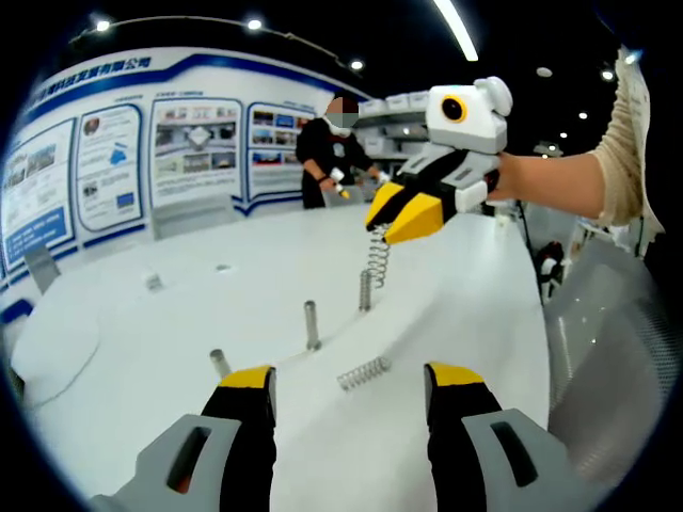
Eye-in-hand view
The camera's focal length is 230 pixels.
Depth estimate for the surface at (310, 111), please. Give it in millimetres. 2368 millimetres or so.
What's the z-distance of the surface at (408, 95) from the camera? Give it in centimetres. Estimated at 206.0 centimetres.
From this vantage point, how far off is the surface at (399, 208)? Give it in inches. About 7.1 inches.
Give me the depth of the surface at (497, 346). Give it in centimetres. Estimated at 22.0 centimetres.
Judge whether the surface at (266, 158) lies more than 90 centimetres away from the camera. yep
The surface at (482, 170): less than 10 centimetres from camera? nope
